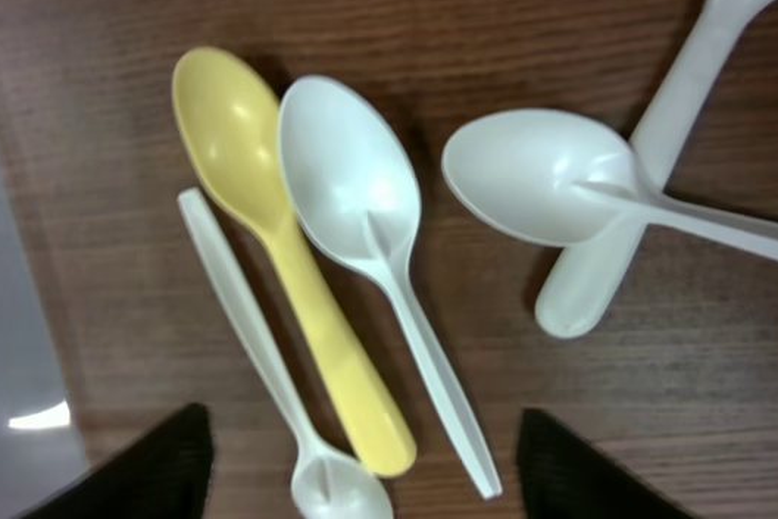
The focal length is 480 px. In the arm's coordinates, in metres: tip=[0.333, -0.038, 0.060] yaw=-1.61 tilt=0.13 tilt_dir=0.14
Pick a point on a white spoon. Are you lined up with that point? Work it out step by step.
White spoon: at (349, 178)
Going straight down, the gripper lands at: (368, 290)
Offset right in the picture ~ -0.006 m
Offset up in the picture ~ 0.041 m
Picture right, in the arm's axes = (cos(yaw), sin(yaw)) = (cos(-1.61), sin(-1.61)) = (-0.039, -0.999)
Picture up, in the arm's axes = (-sin(yaw), cos(yaw)) = (0.999, -0.039)
Move = offset right * picture right + offset up * picture up = -0.006 * (-0.039, -0.999) + 0.041 * (0.999, -0.039) = (0.041, 0.004) m
New position = tip + move = (0.333, -0.038) + (0.041, 0.004) = (0.374, -0.034) m
Length of the move = sqrt(0.041**2 + 0.004**2) = 0.041 m
Lined up (within 0.02 m)? 0.041 >= 0.02, so no
